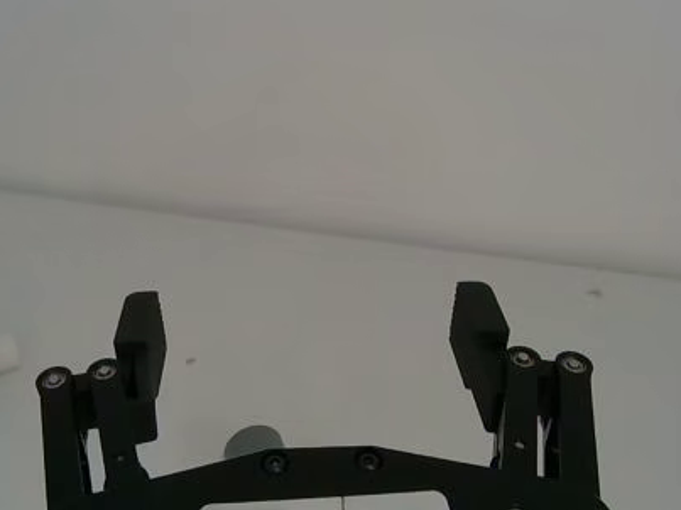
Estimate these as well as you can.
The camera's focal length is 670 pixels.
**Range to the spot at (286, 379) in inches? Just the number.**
14.2

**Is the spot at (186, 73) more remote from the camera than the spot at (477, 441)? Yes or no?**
yes

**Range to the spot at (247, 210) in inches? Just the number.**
19.3

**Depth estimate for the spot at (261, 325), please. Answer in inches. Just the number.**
15.5

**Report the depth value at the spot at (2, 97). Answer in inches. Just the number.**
18.1

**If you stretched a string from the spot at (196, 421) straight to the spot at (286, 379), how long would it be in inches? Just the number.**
2.2

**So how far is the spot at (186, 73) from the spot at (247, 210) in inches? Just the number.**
4.3

